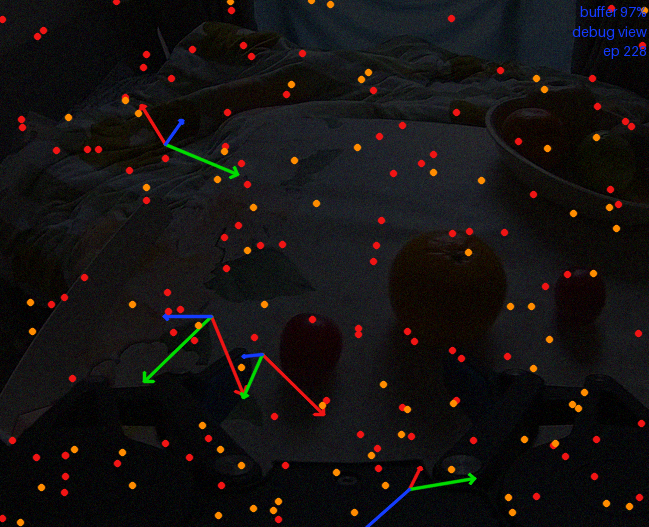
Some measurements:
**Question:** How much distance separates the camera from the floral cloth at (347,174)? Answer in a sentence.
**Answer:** That's 30.9 cm.

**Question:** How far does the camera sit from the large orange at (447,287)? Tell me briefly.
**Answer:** Maybe 15.8 cm.

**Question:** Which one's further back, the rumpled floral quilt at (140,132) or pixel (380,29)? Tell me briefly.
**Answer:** Farther: pixel (380,29)

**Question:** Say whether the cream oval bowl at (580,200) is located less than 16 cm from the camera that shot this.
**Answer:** no

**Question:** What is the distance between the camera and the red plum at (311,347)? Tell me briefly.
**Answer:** About 16.9 cm from the camera.

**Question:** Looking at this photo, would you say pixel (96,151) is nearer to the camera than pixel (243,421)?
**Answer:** no

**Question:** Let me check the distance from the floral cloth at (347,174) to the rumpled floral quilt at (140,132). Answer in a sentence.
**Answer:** My estimate is 77.2 cm.

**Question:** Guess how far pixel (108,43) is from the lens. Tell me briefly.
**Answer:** 110.5 cm or so.

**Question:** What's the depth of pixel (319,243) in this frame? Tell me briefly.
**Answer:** Estimated at 25.1 cm.

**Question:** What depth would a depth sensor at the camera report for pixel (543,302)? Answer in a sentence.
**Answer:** It's 19.2 cm away.

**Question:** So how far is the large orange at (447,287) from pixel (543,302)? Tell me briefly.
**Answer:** 8.0 cm

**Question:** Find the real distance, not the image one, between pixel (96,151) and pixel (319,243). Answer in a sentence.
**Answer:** I get 79.6 cm.

